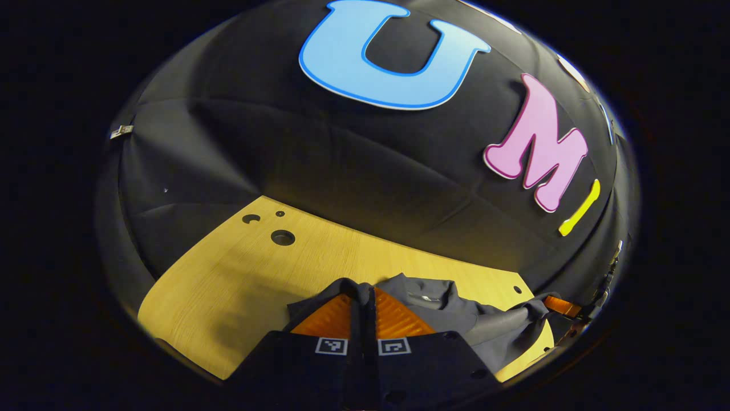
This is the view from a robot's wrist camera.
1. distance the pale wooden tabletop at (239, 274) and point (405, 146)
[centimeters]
about 39.3 centimeters
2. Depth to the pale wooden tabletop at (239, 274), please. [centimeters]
about 24.5 centimeters
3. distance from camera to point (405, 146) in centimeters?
about 30.7 centimeters
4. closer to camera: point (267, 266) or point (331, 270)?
point (267, 266)
